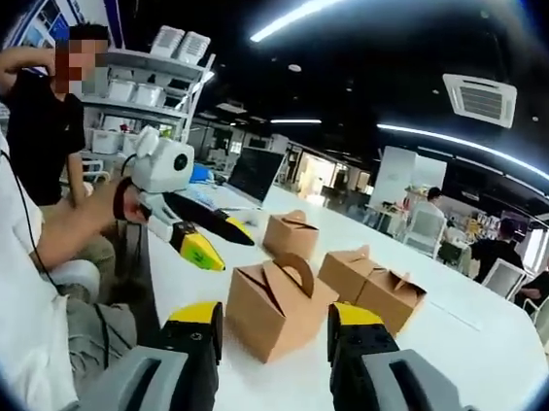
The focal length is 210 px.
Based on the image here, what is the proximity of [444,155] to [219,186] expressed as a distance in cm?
525.7

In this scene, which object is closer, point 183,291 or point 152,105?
point 183,291

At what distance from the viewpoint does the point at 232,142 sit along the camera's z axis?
18.194 ft

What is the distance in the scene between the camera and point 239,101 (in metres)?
5.05

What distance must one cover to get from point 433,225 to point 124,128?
15.862 feet

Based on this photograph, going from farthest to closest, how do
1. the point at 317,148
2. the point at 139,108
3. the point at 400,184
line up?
1. the point at 317,148
2. the point at 400,184
3. the point at 139,108

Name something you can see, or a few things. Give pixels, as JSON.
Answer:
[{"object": "black shirt", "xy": [43, 130]}]

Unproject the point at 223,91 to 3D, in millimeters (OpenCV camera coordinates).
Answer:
(-1328, -2941, 4577)

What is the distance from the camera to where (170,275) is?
29.5 centimetres

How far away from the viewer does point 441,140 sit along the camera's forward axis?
10.348 feet

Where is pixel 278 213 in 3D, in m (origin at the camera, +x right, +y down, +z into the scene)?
(0.017, 0.034, 0.887)

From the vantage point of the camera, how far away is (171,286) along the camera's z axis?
0.27 metres

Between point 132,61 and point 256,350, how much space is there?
106.88 inches

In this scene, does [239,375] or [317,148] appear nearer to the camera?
[239,375]

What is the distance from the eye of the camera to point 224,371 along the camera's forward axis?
0.524ft

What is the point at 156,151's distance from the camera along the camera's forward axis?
21.5 cm

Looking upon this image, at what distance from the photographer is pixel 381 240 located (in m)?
0.92

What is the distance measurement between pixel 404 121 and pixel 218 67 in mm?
3874
